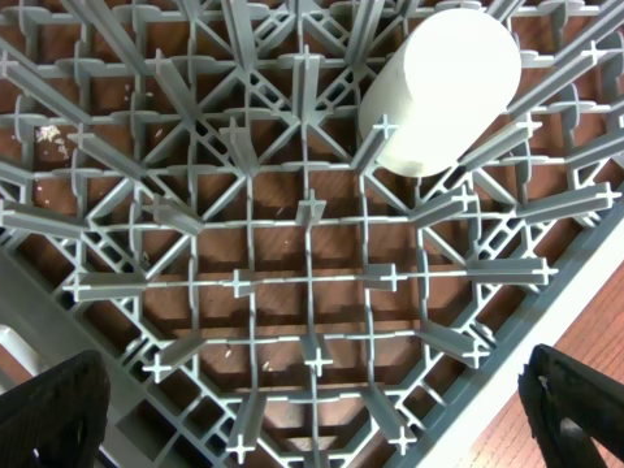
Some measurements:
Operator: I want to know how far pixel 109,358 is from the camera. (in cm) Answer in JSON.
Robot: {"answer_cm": 26.4}
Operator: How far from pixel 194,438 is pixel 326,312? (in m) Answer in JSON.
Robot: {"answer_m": 0.115}
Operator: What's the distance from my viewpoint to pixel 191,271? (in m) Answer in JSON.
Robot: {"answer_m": 0.276}
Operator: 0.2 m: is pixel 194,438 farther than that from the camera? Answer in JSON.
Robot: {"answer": true}
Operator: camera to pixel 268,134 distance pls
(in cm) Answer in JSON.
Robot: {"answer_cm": 29.2}
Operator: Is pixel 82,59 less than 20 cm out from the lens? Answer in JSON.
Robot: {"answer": false}
